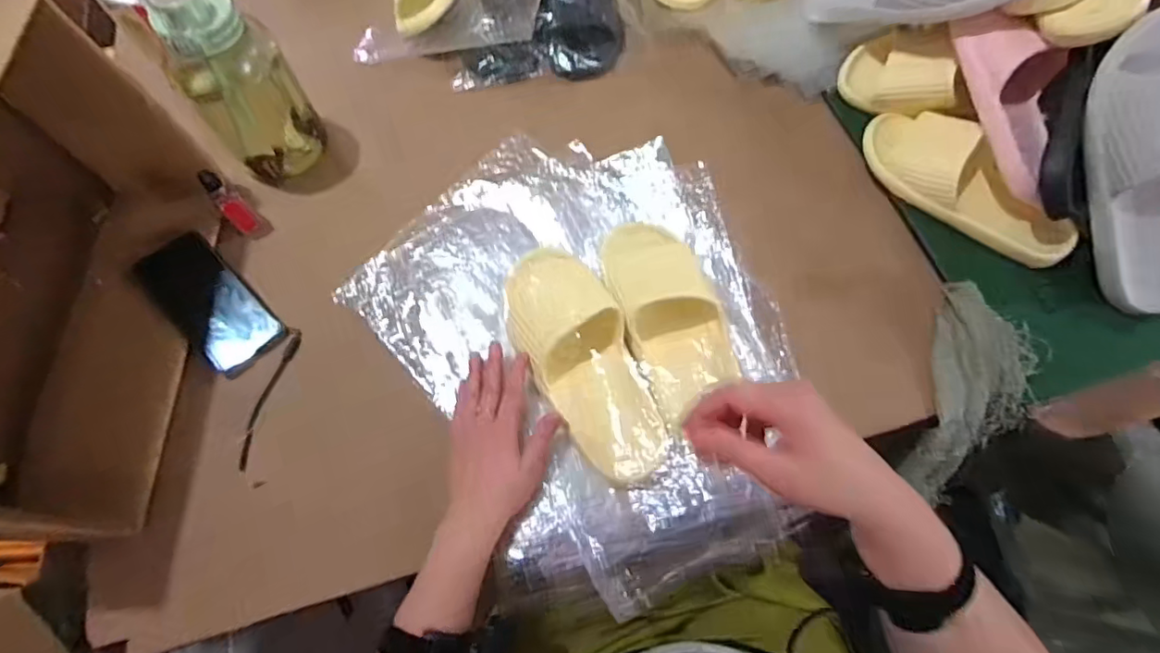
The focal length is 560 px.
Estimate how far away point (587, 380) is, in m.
0.51
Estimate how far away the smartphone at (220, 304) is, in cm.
59.8
